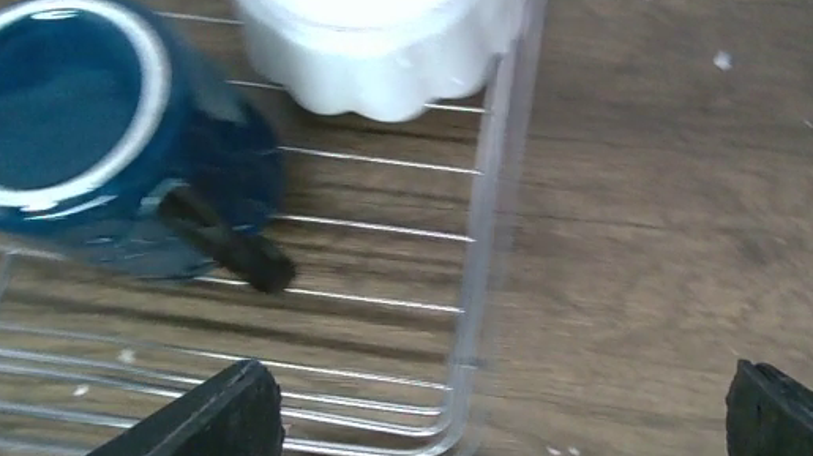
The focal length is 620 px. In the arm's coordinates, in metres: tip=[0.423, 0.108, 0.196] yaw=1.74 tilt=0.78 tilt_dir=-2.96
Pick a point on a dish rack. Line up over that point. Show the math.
Dish rack: at (393, 226)
Spot straight below the gripper: (508, 400)
Offset right in the image ≈ -0.054 m
Offset up in the image ≈ 0.076 m
Image right, in the arm's axes = (cos(yaw), sin(yaw)) = (cos(1.74), sin(1.74)) = (-0.168, 0.986)
Image up, in the arm's axes = (-sin(yaw), cos(yaw)) = (-0.986, -0.168)
Move = offset right × image right + offset up × image up = -0.054 × (-0.168, 0.986) + 0.076 × (-0.986, -0.168) = (-0.066, -0.066) m
Goal = tip + move = (0.423, 0.108) + (-0.066, -0.066) = (0.357, 0.042) m
Length of the move = √((-0.066)² + (-0.066)²) = 0.093 m
Lined up before moving (within 0.02 m)? 0.093 ≥ 0.02, so no
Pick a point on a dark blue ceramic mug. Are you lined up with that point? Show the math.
Dark blue ceramic mug: at (138, 166)
Spot straight below the gripper: (508, 400)
Offset right in the image ≈ -0.109 m
Offset up in the image ≈ 0.063 m
Image right, in the arm's axes = (cos(yaw), sin(yaw)) = (cos(1.74), sin(1.74)) = (-0.168, 0.986)
Image up, in the arm's axes = (-sin(yaw), cos(yaw)) = (-0.986, -0.168)
Move = offset right × image right + offset up × image up = -0.109 × (-0.168, 0.986) + 0.063 × (-0.986, -0.168) = (-0.044, -0.118) m
Goal = tip + move = (0.423, 0.108) + (-0.044, -0.118) = (0.379, -0.010) m
Length of the move = √((-0.044)² + (-0.118)²) = 0.126 m
Lined up (within 0.02 m)? 0.126 ≥ 0.02, so no
